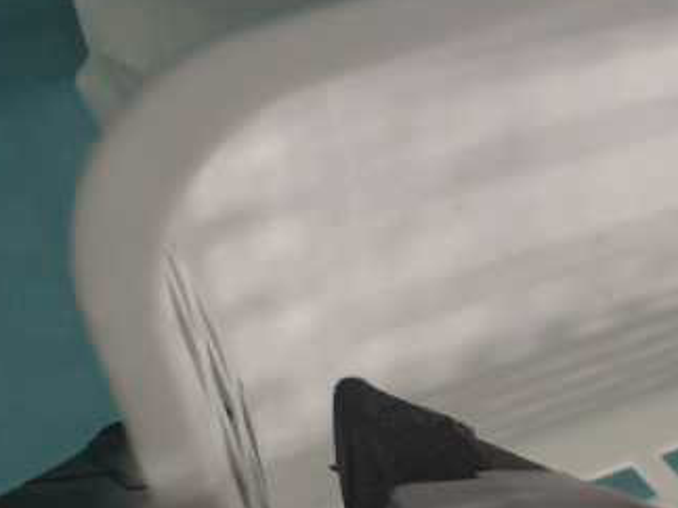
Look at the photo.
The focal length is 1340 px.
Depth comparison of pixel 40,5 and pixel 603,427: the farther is pixel 603,427.
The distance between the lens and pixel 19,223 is 22 cm.
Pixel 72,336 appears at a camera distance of 23 cm.
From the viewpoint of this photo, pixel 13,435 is 23 cm away.
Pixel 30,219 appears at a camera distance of 22 cm.
